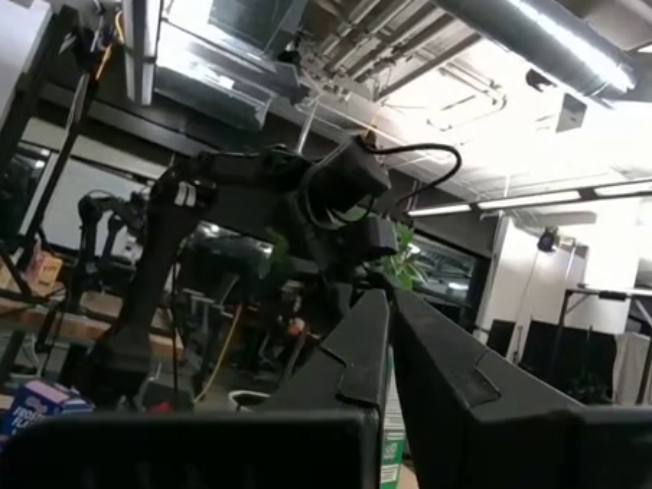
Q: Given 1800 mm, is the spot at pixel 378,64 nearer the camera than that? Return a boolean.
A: False
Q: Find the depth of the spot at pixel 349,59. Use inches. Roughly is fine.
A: It's about 141 in away.
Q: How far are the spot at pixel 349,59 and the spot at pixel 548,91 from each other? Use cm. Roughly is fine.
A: Around 147 cm.
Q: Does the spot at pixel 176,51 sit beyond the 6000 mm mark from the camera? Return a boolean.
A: False
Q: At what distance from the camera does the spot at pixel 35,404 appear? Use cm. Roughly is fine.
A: Its depth is about 53 cm.
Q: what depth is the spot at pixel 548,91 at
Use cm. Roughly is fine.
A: The depth is 311 cm.
